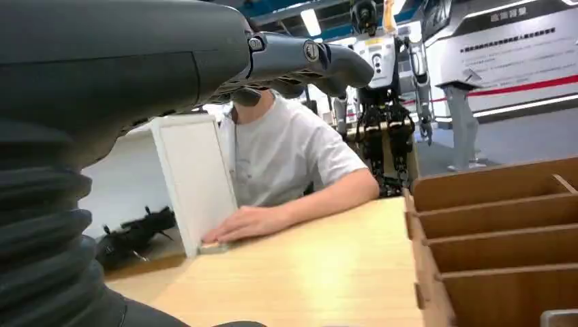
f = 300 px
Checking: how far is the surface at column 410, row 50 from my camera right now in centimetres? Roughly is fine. 182 cm
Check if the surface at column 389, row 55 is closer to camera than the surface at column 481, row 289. no
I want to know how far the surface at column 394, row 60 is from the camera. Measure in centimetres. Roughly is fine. 180 cm
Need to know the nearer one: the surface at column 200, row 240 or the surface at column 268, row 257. the surface at column 268, row 257
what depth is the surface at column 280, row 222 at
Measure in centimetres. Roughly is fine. 53 cm
